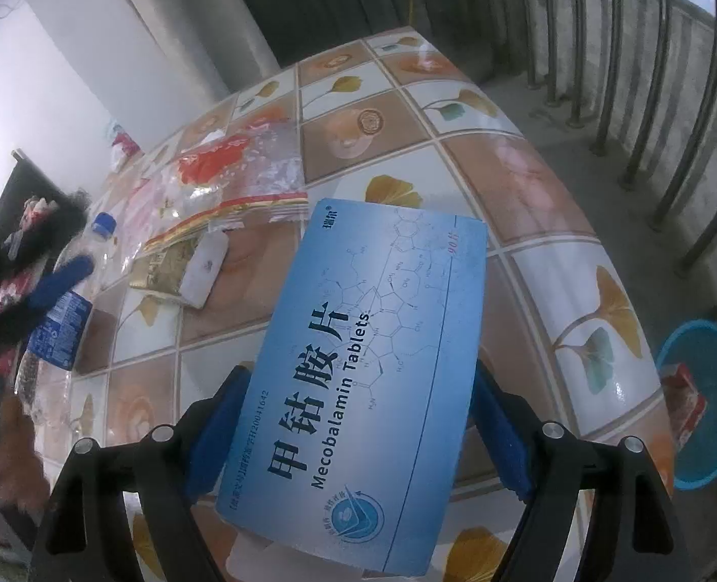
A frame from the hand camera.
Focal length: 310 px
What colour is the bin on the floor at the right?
The bin on the floor is blue.
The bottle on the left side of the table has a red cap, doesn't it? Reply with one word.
Blue
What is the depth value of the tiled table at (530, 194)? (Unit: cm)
13.1
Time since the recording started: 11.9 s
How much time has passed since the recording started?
11.9 seconds have passed since the recording started.
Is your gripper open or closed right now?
Open, around a box
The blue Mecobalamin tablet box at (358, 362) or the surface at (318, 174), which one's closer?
blue Mecobalamin tablet box at (358, 362)
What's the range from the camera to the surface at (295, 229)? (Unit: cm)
16.6
